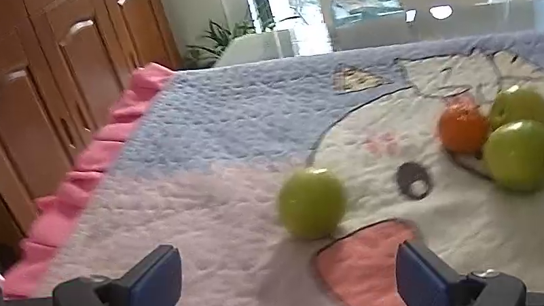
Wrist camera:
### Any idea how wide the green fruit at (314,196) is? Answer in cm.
About 4.5 cm, judging by the image.

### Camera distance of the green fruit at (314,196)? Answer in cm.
The camera is 32.5 cm from the green fruit at (314,196).

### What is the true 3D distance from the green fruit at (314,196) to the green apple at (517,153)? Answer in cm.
Around 13.9 cm, point to point.

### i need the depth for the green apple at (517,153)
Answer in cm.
Maybe 31.1 cm.

